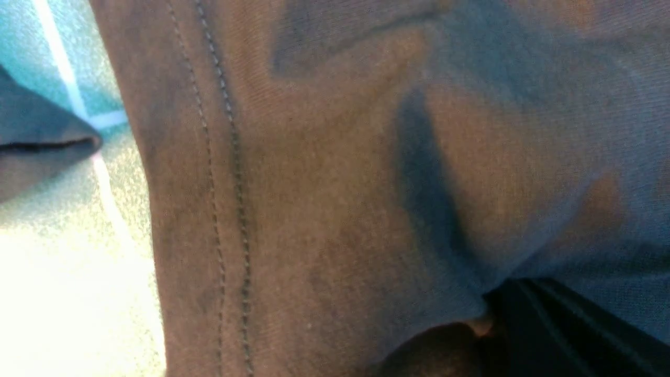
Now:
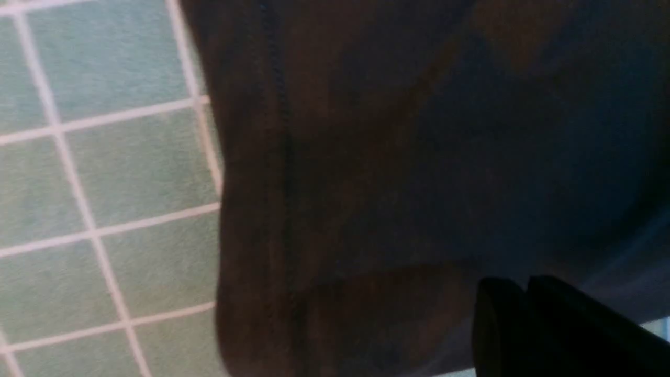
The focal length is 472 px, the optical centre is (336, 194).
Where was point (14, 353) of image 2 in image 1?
out of view
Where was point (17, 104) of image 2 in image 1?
out of view
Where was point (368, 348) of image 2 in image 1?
out of view
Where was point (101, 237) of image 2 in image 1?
out of view
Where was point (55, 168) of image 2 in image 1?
out of view
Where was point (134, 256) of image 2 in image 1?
out of view
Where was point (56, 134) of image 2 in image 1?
out of view
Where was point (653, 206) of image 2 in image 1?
out of view
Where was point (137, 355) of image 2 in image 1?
out of view
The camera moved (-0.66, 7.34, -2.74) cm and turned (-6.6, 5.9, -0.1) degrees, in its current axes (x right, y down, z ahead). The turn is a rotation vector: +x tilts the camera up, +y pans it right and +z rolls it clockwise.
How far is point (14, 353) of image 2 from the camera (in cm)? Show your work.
In image 1: out of view, so can't triangulate
Depth by eye: about 18.1 cm
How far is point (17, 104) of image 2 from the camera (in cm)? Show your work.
In image 1: out of view, so can't triangulate
Depth by eye: about 15.3 cm
